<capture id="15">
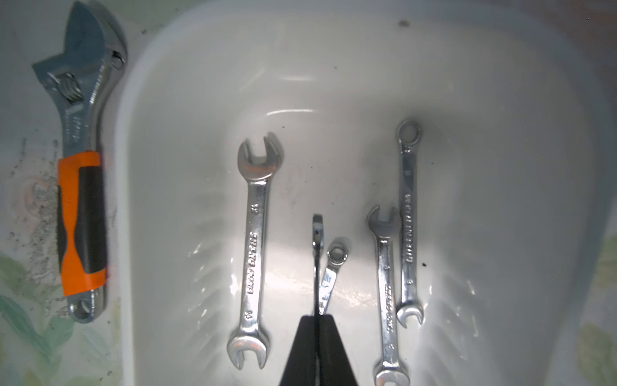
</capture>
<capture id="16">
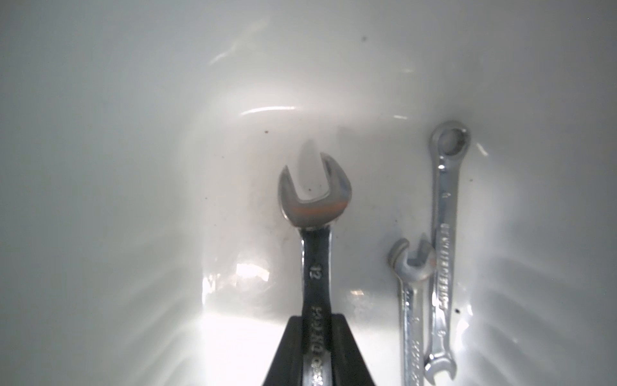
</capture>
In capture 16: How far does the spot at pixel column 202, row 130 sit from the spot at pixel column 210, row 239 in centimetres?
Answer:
4.5 centimetres
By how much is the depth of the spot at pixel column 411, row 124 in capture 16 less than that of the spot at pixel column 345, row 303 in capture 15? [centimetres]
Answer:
5.7 centimetres
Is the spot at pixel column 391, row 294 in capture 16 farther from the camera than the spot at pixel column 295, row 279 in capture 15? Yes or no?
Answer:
No
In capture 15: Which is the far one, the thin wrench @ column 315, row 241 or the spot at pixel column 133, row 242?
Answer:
The thin wrench @ column 315, row 241
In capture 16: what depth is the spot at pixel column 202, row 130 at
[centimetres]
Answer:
8.7 centimetres
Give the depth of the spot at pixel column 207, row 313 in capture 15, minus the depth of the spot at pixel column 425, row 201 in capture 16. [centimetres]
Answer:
4.8 centimetres
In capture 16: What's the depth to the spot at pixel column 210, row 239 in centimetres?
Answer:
10.0 centimetres
